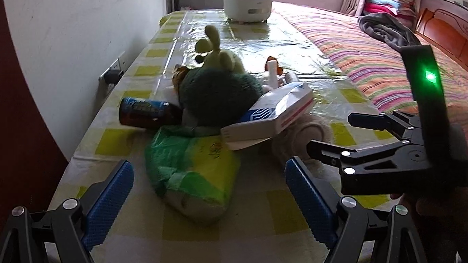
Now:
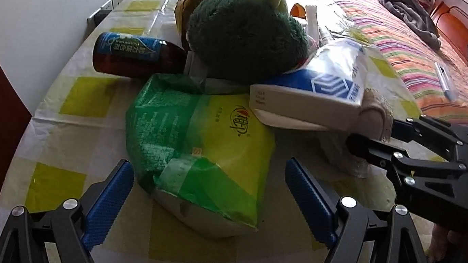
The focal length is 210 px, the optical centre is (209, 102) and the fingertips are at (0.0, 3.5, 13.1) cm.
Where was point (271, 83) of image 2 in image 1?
[233, 123]
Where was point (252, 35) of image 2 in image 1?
[216, 92]
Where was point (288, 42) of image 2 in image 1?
[241, 92]
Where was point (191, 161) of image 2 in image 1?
[185, 173]
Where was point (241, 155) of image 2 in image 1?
[214, 168]
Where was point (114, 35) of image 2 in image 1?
[132, 100]
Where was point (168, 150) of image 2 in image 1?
[172, 169]
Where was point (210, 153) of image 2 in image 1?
[197, 169]
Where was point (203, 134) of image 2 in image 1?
[192, 159]
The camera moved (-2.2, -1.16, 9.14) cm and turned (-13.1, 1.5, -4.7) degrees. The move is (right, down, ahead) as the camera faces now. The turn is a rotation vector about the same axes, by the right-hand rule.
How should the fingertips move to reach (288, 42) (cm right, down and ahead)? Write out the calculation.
Match in image 1: (241, 92)
Lens distortion: too large to triangulate
Estimated depth ≈ 14.2 cm
Right of the camera ≈ 5.8 cm
Down from the camera ≈ -4.4 cm
Offset = (right, down, depth) - fingertips = (5.8, -4.4, 14.2) - (0.0, 3.5, 13.1) = (5.8, -7.9, 1.1) cm
Between the fingers? no
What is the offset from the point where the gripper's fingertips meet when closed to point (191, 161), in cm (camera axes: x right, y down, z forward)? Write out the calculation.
Match in image 1: (185, 173)
Lens distortion: too large to triangulate
Estimated depth ≈ 11.1 cm
Right of the camera = (x - centre x) × depth / focal length = (191 - 209) × 11.1 / 210 = -1.0 cm
Down from the camera = (y - centre y) × depth / focal length = (161 - 102) × 11.1 / 210 = 3.1 cm
Offset = (right, down, depth) - fingertips = (-1.0, 3.1, 11.1) - (0.0, 3.5, 13.1) = (-1.0, -0.4, -2.0) cm
Between the fingers? yes
